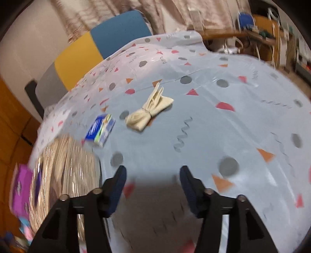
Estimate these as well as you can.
**Question:** camera to the cream tied cloth located at <150, 109> longer than camera to the point at <87, 98>?
**Answer:** Nope.

**Question:** what depth is the patterned tablecloth located at <214, 126> at
Roughly is fine.
**Answer:** ~18 cm.

**Question:** distance from camera to the small blue packet located at <101, 130>? Roughly is fine.
**Answer:** ~24 cm.

**Question:** Does the gap between the lens and the point at <187, 190> exceed 20 cm?
**Answer:** Nope.

**Question:** Is distance camera to the point at <173, 201> smaller than 6 cm?
**Answer:** Nope.

**Question:** camera to the point at <123, 223> distance pls
Roughly is fine.
**Answer:** ~14 cm.

